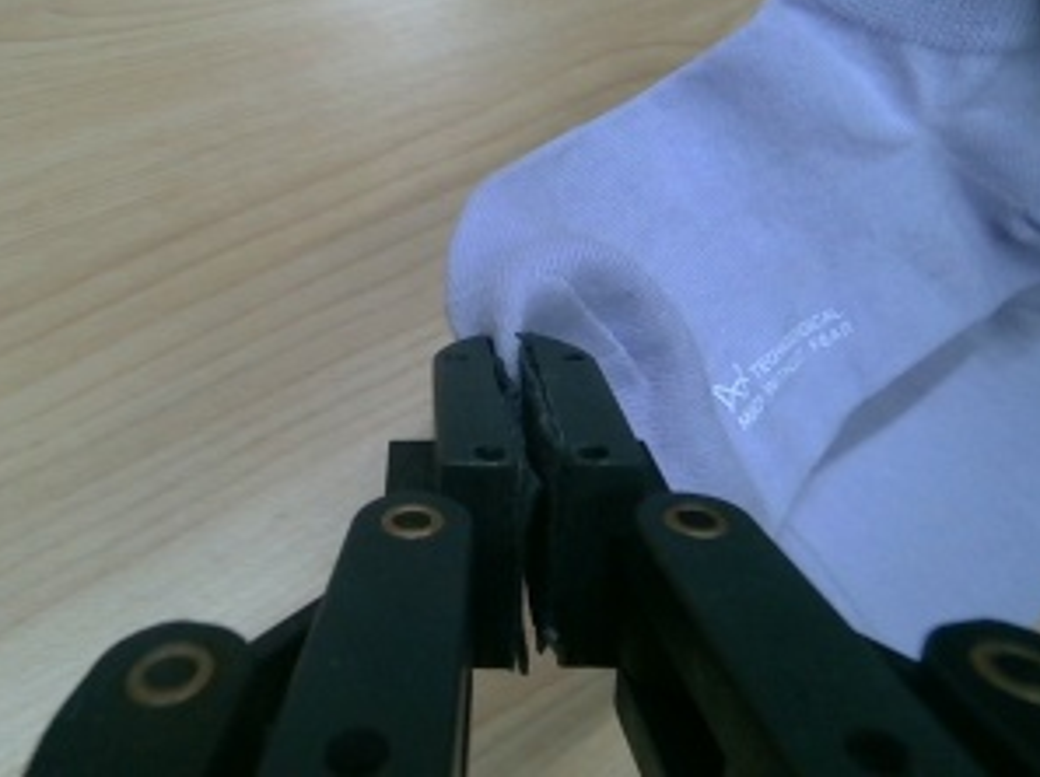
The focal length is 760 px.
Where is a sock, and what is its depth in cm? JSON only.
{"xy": [758, 236], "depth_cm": 14.4}
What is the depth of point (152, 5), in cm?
24.5
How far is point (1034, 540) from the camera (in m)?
0.182
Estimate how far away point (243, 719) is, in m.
0.056
